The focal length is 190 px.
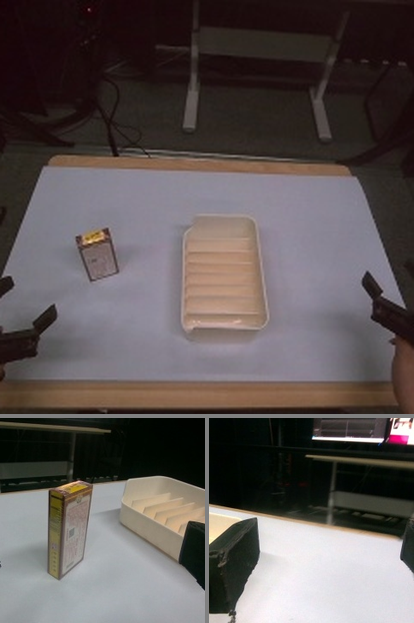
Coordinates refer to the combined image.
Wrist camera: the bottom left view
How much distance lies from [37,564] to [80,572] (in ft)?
0.210

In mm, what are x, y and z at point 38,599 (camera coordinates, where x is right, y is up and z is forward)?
(-75, -94, 208)

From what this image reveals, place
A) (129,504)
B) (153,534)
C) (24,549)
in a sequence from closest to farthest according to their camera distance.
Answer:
(24,549), (153,534), (129,504)

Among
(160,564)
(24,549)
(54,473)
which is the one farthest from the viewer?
(54,473)

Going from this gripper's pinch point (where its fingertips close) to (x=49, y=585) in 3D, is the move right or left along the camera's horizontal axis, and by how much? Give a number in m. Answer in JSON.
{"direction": "left", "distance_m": 0.060}

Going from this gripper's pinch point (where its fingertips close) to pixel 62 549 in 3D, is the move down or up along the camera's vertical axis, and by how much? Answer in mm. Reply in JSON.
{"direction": "down", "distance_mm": 30}

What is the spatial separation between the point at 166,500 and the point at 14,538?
0.331 m

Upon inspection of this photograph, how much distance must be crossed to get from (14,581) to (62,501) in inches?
4.88

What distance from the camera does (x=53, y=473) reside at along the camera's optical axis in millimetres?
1814

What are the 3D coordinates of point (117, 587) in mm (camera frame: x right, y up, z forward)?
(19, -89, 253)

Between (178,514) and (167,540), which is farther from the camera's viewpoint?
(178,514)

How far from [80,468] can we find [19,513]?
77.25 inches

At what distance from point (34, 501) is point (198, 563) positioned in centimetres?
40.9

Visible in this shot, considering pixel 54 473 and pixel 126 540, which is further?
pixel 54 473

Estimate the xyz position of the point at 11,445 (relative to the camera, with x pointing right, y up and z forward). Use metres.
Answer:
(-0.832, 0.690, 1.580)

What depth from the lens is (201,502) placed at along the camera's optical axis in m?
0.407

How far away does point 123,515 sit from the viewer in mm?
396

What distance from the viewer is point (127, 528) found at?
1.309 feet

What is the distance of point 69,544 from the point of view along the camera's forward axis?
23.4 centimetres

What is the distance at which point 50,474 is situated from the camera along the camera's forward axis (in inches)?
70.84

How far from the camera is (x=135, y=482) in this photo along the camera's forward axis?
40.2 centimetres

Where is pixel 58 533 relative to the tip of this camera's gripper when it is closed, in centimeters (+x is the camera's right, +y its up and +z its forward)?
(-4.3, -0.9, 9.9)

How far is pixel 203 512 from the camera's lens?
0.409m

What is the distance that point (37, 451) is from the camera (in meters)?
1.808

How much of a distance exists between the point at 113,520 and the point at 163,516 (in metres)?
0.106

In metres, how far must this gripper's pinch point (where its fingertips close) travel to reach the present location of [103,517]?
0.312

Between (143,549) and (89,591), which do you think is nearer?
(89,591)
